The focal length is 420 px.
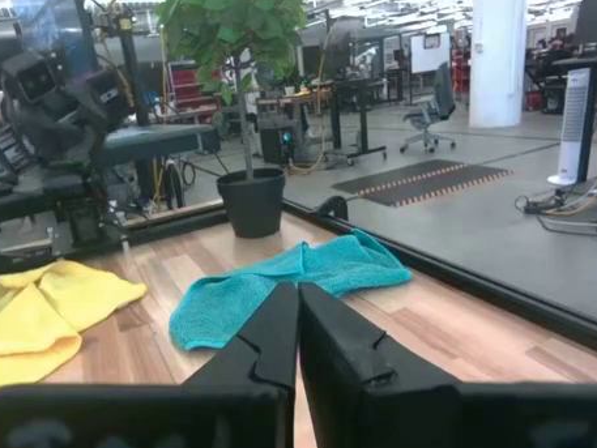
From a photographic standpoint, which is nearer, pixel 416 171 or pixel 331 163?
pixel 416 171

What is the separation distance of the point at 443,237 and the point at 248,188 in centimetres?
239.9

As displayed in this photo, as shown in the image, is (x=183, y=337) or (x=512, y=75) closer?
(x=183, y=337)

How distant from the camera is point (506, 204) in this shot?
3.314m

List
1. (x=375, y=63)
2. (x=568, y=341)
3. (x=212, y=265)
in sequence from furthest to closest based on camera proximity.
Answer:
(x=375, y=63)
(x=212, y=265)
(x=568, y=341)

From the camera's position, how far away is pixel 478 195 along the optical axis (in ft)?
11.715

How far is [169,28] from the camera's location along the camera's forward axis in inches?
22.26

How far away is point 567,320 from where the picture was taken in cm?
40.7

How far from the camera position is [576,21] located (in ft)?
9.412

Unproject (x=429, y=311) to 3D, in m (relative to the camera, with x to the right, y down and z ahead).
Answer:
(0.136, 0.092, 0.462)

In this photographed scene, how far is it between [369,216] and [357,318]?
3.296 m

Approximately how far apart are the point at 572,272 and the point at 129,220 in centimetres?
227.1

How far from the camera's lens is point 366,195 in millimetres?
3843

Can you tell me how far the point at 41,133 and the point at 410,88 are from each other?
17.210 feet

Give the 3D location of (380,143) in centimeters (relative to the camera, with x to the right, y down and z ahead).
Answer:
(100.2, -100.1, 537.9)

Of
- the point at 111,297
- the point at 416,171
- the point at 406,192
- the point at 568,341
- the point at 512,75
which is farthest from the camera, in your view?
the point at 512,75

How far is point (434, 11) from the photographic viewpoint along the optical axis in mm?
5011

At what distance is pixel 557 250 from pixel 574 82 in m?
1.406

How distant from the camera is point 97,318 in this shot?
489 millimetres

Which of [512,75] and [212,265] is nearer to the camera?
[212,265]

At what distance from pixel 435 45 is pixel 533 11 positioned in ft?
3.879

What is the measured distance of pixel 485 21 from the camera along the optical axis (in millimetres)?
5099

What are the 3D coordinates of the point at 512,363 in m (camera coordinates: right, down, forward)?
(0.179, 0.118, 0.374)
